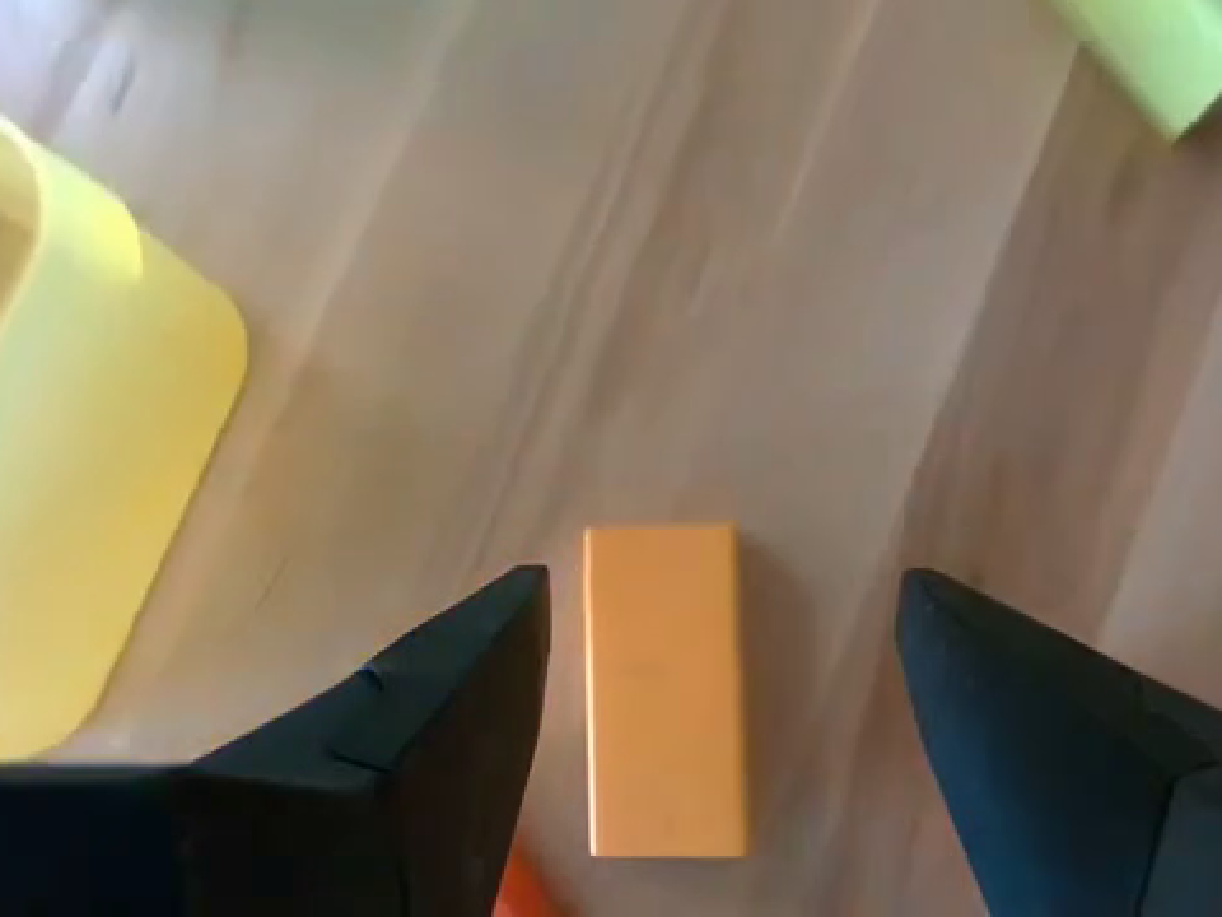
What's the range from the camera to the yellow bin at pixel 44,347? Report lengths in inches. It's roughly 5.0 in from the lens.
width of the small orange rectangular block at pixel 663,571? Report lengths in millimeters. Looks like 27 mm.
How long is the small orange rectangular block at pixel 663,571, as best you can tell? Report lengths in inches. Roughly 2.2 in.
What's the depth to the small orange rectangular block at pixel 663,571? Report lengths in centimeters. I'd say 14.5 cm.
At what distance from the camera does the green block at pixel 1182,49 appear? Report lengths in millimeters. 154 mm or so.
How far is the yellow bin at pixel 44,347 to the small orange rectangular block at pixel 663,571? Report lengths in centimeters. 10.5 cm or so.
